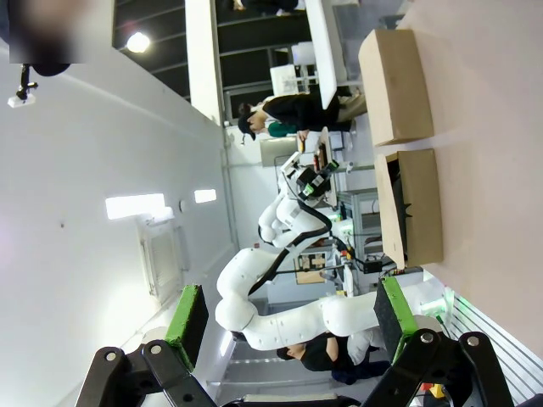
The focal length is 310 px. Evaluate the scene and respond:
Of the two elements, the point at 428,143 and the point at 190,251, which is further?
the point at 190,251

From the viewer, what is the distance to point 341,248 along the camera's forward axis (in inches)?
104.91

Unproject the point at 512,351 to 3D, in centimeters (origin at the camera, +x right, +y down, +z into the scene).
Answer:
(52.4, 30.8, 47.7)

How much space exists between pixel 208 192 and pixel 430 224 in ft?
14.56

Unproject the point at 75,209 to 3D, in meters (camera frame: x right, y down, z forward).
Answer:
(-1.334, -0.007, 1.833)

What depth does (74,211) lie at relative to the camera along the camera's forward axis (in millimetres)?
1813

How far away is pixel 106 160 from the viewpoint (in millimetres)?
2226

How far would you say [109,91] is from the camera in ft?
7.43

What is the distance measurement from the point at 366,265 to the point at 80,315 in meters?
2.12

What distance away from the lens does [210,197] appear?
491.6 cm

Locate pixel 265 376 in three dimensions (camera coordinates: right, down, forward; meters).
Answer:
(-0.072, 2.280, 3.847)

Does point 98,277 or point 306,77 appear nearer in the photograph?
point 98,277

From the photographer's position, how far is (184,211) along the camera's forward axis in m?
3.79

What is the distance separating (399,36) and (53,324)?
6.922 ft

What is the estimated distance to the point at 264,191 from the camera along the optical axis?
5.96 metres

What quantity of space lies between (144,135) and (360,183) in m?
2.46

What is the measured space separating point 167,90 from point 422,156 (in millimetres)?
3597

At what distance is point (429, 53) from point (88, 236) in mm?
2212

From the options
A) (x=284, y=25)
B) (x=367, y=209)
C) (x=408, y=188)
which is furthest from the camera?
(x=284, y=25)

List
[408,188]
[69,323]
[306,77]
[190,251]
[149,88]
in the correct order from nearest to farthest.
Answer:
[408,188] < [69,323] < [149,88] < [190,251] < [306,77]

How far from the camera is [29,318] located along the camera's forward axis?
127.1cm

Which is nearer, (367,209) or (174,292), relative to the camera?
(367,209)

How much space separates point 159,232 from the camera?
3060mm
